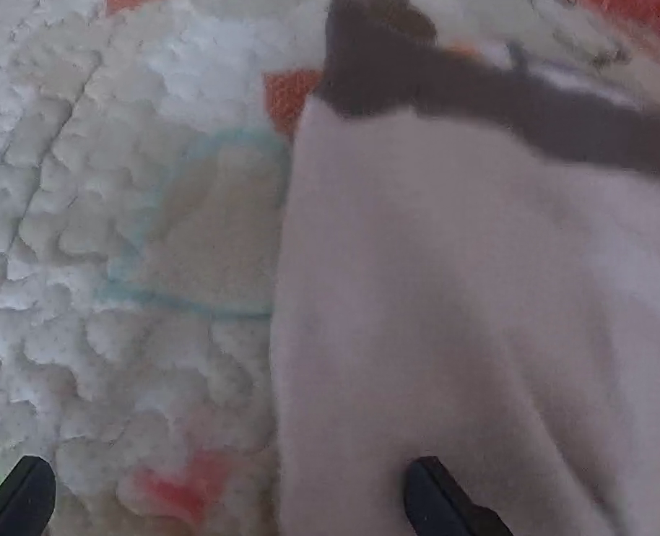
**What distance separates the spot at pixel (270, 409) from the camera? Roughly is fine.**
13 centimetres.

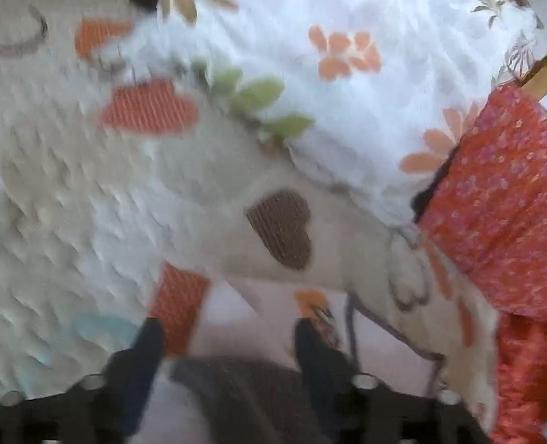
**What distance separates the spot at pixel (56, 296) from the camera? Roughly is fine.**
13 centimetres.

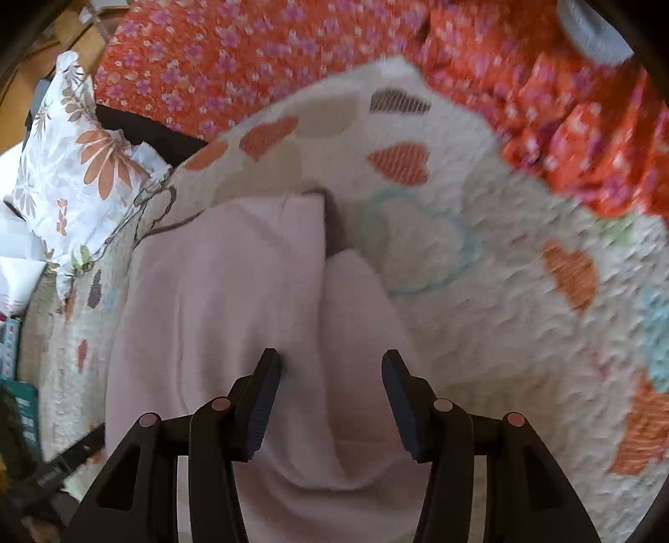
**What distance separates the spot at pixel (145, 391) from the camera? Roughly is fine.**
13 centimetres.

